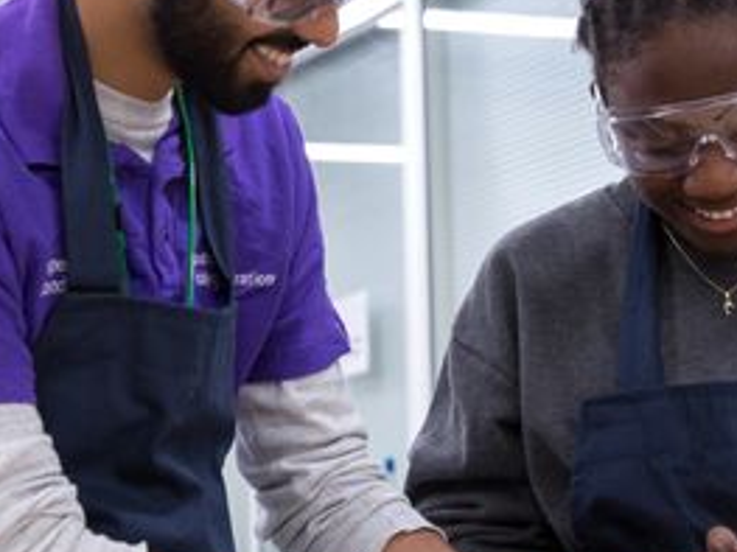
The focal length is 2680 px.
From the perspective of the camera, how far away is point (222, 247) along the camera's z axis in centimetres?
165

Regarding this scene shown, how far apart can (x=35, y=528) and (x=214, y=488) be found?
244mm

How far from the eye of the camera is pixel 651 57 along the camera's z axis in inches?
67.4

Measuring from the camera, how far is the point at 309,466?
1.76 m

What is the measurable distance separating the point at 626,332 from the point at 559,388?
0.06 m

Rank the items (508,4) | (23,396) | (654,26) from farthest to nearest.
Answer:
(508,4) → (654,26) → (23,396)

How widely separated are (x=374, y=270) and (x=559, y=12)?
1.34m

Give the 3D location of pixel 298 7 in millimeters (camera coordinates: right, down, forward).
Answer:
(-40, -154, 1532)

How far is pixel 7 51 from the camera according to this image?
157cm

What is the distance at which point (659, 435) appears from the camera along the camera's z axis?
66.9 inches

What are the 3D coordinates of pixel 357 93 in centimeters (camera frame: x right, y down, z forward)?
(-3, -55, 803)

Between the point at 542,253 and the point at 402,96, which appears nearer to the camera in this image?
the point at 542,253

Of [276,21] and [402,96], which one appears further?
[402,96]

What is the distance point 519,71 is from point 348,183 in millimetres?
1233

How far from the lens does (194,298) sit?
1631mm

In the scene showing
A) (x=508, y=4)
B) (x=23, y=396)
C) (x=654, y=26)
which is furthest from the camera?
(x=508, y=4)

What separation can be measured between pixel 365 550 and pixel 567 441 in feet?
0.51

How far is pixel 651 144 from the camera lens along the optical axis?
1.73m

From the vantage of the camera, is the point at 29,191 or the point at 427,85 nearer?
the point at 29,191

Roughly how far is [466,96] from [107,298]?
5.75 m

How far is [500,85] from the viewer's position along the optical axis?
277 inches

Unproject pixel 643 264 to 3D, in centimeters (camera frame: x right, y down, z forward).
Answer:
(18, -1, 177)

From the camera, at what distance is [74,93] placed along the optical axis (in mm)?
1559
